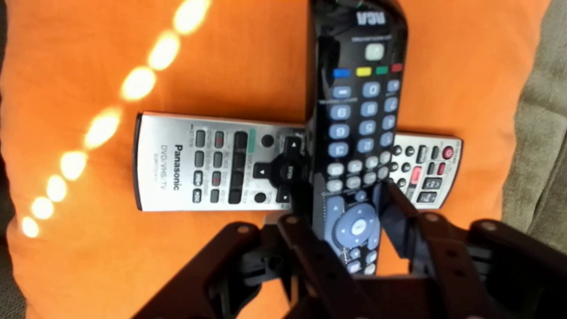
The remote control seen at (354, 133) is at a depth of 13.8 centimeters.
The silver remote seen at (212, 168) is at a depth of 16.0 centimeters.
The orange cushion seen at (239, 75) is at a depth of 16.6 centimeters.
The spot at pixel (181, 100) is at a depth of 16.5 centimeters.
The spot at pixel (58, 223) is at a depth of 18.0 centimeters.
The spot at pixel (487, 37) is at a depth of 19.0 centimeters.
